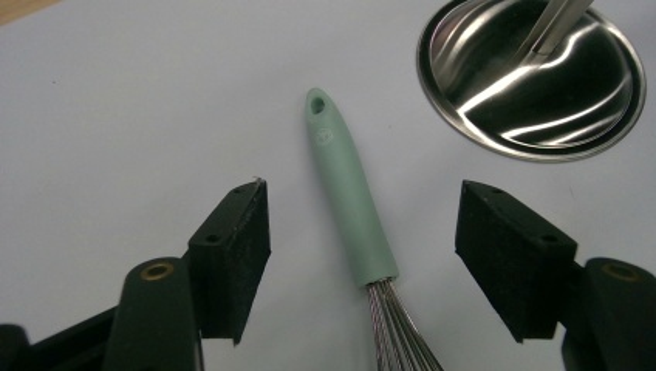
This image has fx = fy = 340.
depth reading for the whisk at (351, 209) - 17 cm
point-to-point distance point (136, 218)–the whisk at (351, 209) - 13 cm
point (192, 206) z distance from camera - 20 cm
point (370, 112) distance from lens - 22 cm
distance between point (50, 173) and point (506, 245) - 26 cm
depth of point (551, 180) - 20 cm
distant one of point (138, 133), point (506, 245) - point (138, 133)
